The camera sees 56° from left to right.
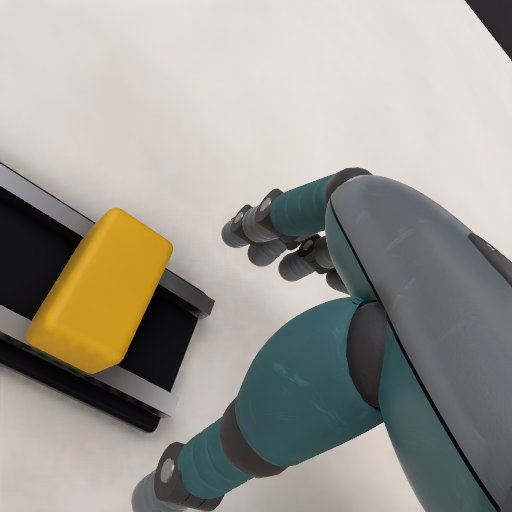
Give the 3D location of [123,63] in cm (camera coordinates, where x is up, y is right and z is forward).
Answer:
(10.5, -7.2, 26.0)

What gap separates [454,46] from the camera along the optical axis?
24.13 inches

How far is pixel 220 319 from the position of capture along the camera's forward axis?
24.2cm

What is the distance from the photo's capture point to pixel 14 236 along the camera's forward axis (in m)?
0.185

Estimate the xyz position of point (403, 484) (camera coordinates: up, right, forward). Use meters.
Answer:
(-0.136, 0.088, 0.285)

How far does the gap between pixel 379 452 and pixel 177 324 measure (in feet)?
0.498

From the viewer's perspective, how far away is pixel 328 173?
0.344m

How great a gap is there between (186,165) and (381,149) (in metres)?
0.206

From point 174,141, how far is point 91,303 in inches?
5.09

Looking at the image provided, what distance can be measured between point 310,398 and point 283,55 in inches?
12.46

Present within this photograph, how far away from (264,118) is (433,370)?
26.5cm

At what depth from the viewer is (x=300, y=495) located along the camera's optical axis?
237mm

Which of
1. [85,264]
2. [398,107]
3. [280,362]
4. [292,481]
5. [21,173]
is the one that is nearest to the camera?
[280,362]

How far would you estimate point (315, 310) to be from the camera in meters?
0.107

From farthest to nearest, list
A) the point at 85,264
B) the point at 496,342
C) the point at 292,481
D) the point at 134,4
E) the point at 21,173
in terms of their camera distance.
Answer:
1. the point at 134,4
2. the point at 292,481
3. the point at 21,173
4. the point at 85,264
5. the point at 496,342

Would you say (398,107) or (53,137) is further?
(398,107)

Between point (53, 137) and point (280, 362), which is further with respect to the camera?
point (53, 137)

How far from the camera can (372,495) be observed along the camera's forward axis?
0.266 meters

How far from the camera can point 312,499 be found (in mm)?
240

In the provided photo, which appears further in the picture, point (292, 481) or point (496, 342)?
point (292, 481)

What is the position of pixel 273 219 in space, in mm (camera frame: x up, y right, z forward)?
(13, 6, 176)

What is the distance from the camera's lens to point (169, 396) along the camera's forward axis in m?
0.194

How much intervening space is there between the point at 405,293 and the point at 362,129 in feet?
1.075
